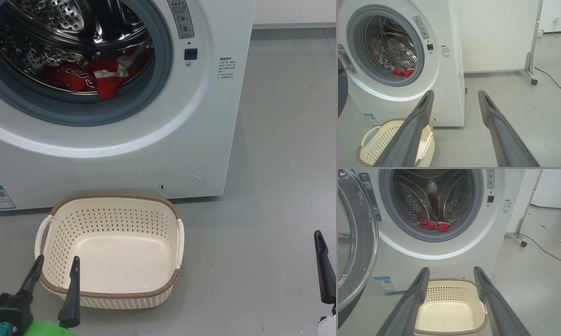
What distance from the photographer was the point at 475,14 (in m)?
0.85

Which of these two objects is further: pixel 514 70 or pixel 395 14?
pixel 514 70

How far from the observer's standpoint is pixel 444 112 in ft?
1.88

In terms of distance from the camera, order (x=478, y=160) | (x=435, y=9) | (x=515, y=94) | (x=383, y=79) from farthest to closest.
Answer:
(x=515, y=94), (x=383, y=79), (x=478, y=160), (x=435, y=9)

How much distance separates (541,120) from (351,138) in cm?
113.5

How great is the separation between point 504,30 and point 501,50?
0.491 feet

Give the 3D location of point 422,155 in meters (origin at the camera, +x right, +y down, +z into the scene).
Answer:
(-0.093, 0.246, 0.376)

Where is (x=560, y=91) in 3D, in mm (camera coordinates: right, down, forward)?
(824, 60, 812)

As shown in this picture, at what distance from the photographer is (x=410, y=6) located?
0.38 meters

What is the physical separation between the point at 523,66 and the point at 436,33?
0.93 metres

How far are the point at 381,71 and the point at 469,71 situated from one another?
751 millimetres

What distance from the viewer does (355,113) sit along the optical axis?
0.88m

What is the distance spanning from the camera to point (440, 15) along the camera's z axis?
37.1 cm

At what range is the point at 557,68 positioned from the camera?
1.12 meters

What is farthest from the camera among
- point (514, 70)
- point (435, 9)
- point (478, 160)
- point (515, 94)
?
point (514, 70)

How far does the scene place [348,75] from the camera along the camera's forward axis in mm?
523

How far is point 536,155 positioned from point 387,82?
0.75 m

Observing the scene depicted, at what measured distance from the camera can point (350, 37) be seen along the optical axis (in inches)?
17.98

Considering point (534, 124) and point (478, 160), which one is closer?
point (478, 160)

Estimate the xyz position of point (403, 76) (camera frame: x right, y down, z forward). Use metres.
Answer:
(-0.229, -0.034, 0.584)

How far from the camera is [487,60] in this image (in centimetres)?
102.8

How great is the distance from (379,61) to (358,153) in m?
0.44

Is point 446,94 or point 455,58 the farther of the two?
point 446,94
